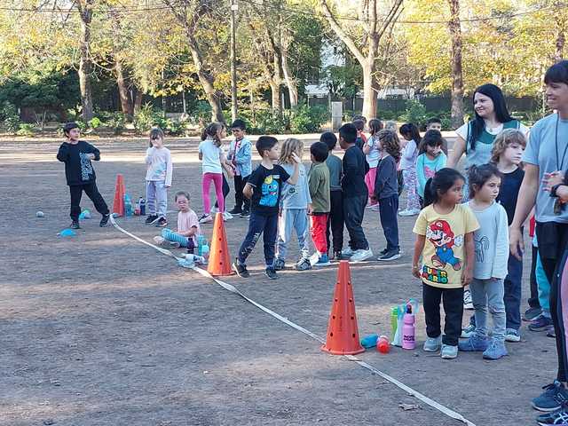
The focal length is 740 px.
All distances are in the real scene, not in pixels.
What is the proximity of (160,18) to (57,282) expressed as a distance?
3502 cm

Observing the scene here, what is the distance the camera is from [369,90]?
3697 centimetres

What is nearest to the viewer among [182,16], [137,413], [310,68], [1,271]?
[137,413]

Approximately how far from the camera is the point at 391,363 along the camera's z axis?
18.7 feet

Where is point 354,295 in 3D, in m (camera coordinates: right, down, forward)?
(0.76, 0.89, 7.89)

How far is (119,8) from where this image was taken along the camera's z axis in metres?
41.8

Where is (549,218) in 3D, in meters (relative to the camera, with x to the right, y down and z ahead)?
(1.70, 0.04, 4.70)

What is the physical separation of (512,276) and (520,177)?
0.89 m

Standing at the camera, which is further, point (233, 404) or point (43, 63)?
point (43, 63)

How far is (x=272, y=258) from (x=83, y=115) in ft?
129

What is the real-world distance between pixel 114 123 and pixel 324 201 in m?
37.8

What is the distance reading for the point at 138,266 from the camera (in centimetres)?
947

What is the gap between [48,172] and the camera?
22.8 m

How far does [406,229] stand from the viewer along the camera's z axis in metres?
12.5

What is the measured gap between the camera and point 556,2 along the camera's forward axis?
1823 inches

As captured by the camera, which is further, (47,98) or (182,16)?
(47,98)

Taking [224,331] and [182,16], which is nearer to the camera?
[224,331]

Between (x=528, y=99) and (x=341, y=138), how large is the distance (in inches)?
2435

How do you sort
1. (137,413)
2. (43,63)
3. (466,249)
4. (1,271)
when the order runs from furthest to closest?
(43,63) > (1,271) > (466,249) > (137,413)

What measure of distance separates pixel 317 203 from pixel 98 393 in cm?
478

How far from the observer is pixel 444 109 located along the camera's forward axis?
219ft

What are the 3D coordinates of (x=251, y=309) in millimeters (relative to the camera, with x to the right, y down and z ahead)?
(-322, 958, 7324)

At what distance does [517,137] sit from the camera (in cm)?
633
